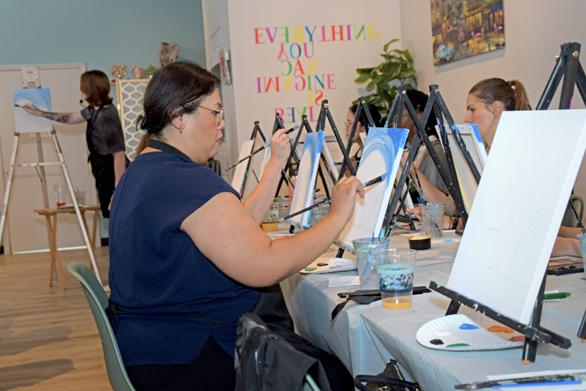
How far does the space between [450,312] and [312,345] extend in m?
0.49

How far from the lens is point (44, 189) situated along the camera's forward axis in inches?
197

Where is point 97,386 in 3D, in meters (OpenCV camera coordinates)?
(-0.94, 0.92, 2.73)

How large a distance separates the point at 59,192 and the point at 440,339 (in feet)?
14.5

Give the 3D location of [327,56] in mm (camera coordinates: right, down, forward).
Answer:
(296, -1194, 4982)

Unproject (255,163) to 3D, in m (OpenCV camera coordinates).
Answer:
(-0.30, -0.25, 4.57)

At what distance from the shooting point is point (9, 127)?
6770 mm

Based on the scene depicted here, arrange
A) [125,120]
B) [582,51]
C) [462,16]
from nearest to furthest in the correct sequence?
[582,51], [462,16], [125,120]

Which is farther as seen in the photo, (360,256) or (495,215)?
(360,256)

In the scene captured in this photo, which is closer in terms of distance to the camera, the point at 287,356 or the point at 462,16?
the point at 287,356

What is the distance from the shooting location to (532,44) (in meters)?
3.41

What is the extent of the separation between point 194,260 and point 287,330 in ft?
1.20

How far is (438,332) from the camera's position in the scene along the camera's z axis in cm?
109

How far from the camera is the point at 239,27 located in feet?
15.8

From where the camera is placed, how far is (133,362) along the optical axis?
1.37 metres

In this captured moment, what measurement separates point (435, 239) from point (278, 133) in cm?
73

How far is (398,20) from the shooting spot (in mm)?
5101

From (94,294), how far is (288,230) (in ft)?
4.55

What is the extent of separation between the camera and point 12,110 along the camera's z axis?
677cm

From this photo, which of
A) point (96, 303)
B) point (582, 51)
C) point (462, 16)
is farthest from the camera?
point (462, 16)

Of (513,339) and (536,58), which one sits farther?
(536,58)

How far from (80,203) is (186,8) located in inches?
124

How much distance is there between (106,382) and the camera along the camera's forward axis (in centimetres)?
277
